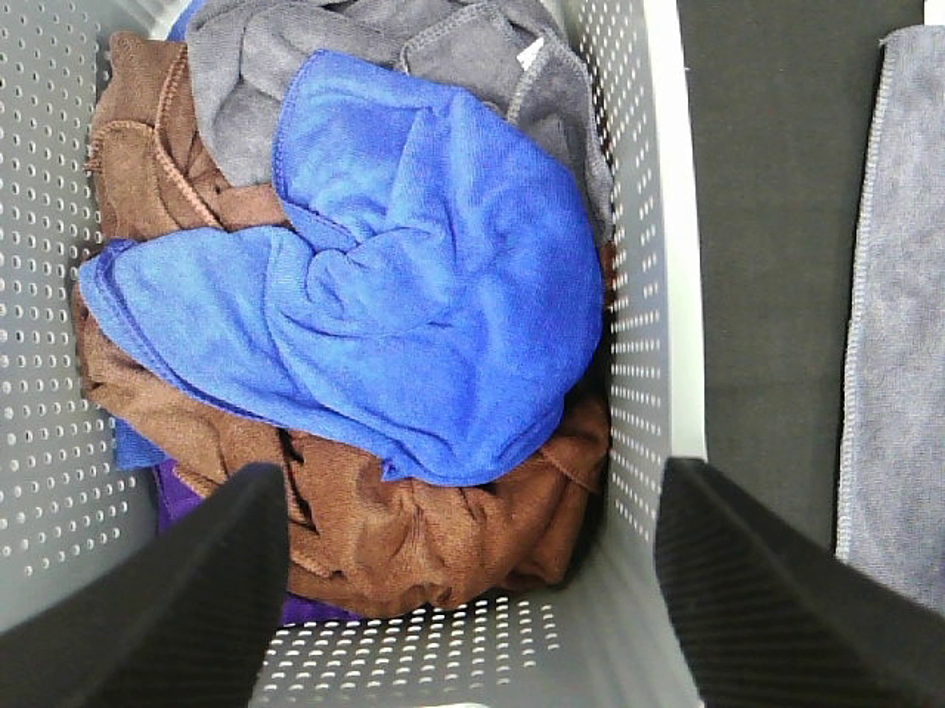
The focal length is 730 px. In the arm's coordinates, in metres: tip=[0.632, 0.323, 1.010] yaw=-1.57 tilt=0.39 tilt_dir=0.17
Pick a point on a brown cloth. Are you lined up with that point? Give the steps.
Brown cloth: pixel (378, 549)
Where the gripper would land: (491, 399)
Error right in the image ~ -0.049 m
Error up in the image ~ -0.067 m
Image right, in the arm's axes = (cos(yaw), sin(yaw)) = (cos(-1.57), sin(-1.57)) = (0.001, -1.000)
Image up, in the arm's axes = (-sin(yaw), cos(yaw)) = (1.000, 0.001)
Move = error right * image right + error up * image up = -0.049 * (0.001, -1.000) + (-0.067) * (1.000, 0.001) = (-0.067, 0.049) m
Goal = tip + move = (0.632, 0.323) + (-0.067, 0.049) = (0.565, 0.372) m
Distance to move = sqrt((-0.067)**2 + 0.049**2) = 0.083 m
Lined up (within 0.02 m)? 0.083 >= 0.02, so no
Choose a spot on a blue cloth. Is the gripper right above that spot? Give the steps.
Blue cloth: pixel (418, 328)
Where the gripper would land: (491, 399)
Error right in the image ~ -0.034 m
Error up in the image ~ 0.032 m
Image right, in the arm's axes = (cos(yaw), sin(yaw)) = (cos(-1.57), sin(-1.57)) = (0.001, -1.000)
Image up, in the arm's axes = (-sin(yaw), cos(yaw)) = (1.000, 0.001)
Move = error right * image right + error up * image up = -0.034 * (0.001, -1.000) + 0.032 * (1.000, 0.001) = (0.032, 0.034) m
Goal = tip + move = (0.632, 0.323) + (0.032, 0.034) = (0.664, 0.357) m
Distance to move = sqrt(0.032**2 + 0.034**2) = 0.047 m
Lined up (within 0.02 m)? 0.047 >= 0.02, so no
